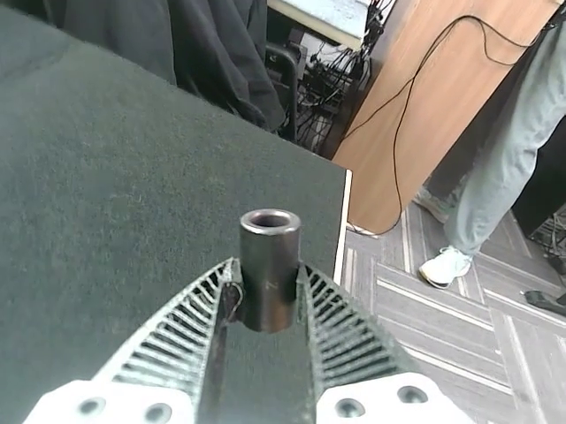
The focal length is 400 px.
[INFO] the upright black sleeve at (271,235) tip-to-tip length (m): 0.040
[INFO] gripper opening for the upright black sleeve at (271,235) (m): 0.018
